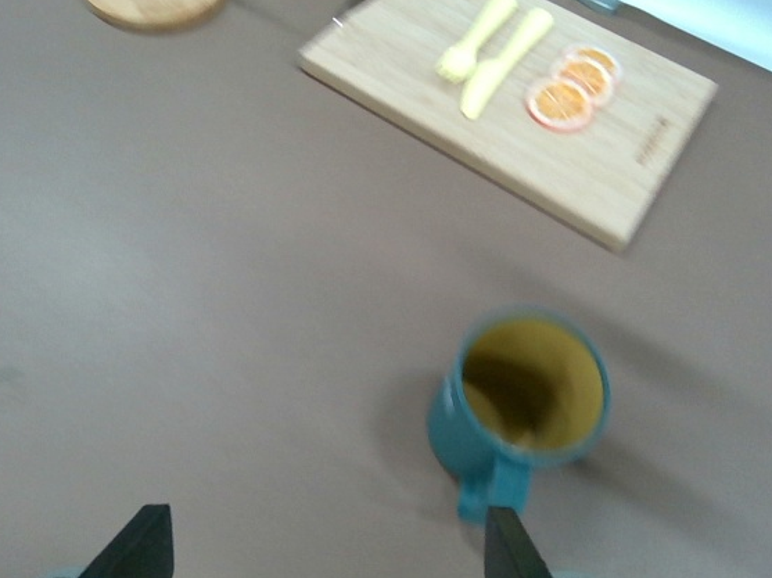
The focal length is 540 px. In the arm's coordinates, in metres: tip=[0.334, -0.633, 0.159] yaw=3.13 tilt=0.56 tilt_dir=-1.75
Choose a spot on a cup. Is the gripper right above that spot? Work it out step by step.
Cup: pixel (523, 412)
Spot straight below the gripper: (318, 568)
Offset right in the picture ~ 0.137 m
Offset up in the picture ~ 0.095 m
Picture right, in the arm's axes = (cos(yaw), sin(yaw)) = (cos(3.13), sin(3.13)) = (-1.000, 0.012)
Picture up, in the arm's axes = (-sin(yaw), cos(yaw)) = (-0.012, -1.000)
Move = offset right * picture right + offset up * picture up = 0.137 * (-1.000, 0.012) + 0.095 * (-0.012, -1.000) = (-0.138, -0.093) m
Goal = tip + move = (0.334, -0.633) + (-0.138, -0.093) = (0.196, -0.726) m
Length of the move = sqrt((-0.138)**2 + (-0.093)**2) = 0.166 m
Lined up (within 0.02 m)? 0.166 >= 0.02, so no
